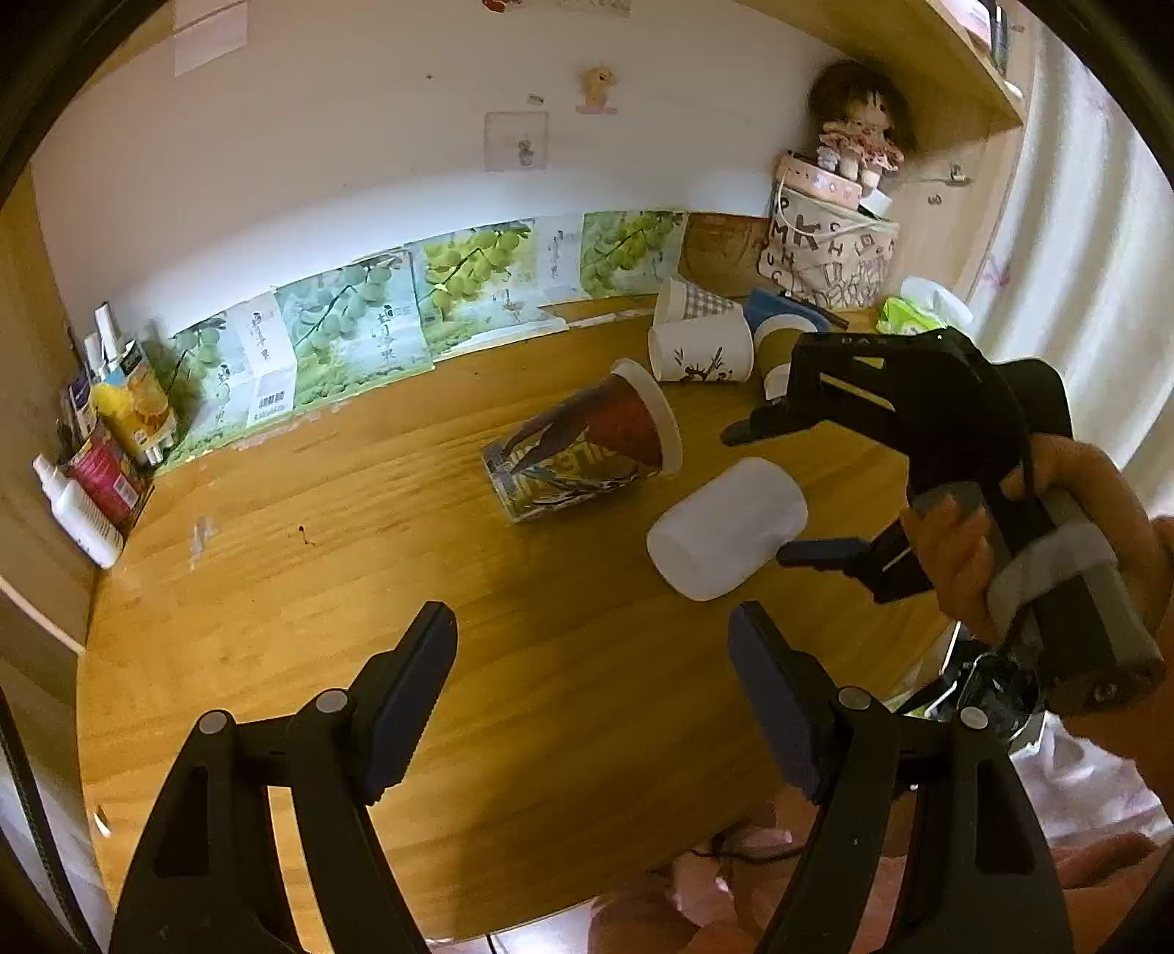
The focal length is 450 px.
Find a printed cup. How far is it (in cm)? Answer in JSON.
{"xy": [613, 435], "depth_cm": 26.6}
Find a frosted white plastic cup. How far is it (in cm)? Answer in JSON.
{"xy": [711, 541], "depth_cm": 24.3}
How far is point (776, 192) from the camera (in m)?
0.515
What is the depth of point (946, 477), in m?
0.141
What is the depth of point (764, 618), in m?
0.100
